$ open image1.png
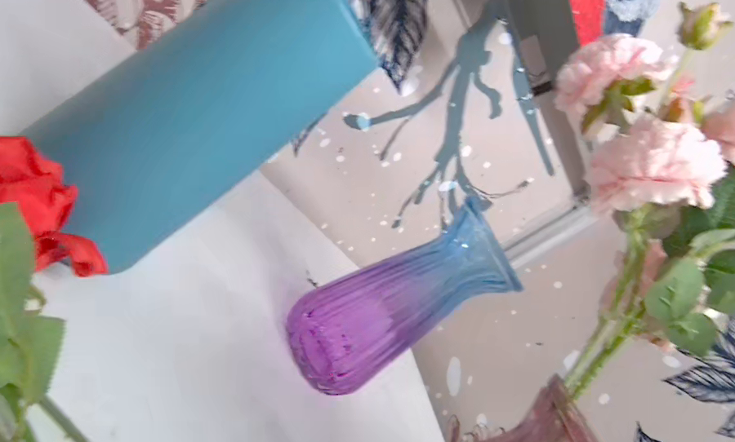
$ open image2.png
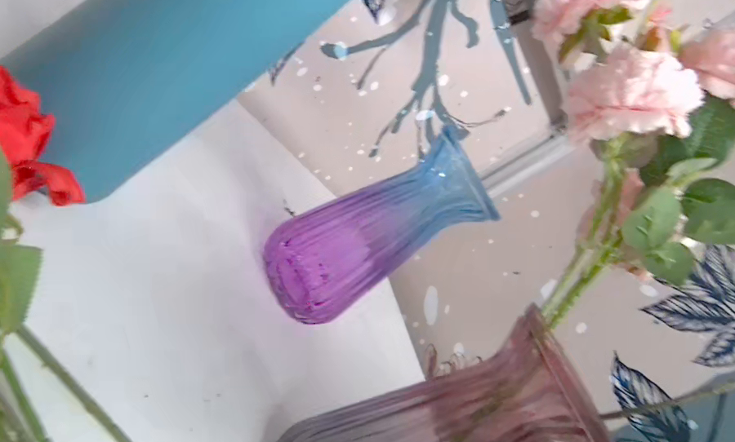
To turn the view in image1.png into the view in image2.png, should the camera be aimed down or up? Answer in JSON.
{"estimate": "down"}
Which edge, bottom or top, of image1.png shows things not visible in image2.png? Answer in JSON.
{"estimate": "top"}
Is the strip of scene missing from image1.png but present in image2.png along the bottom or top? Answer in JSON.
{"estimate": "bottom"}
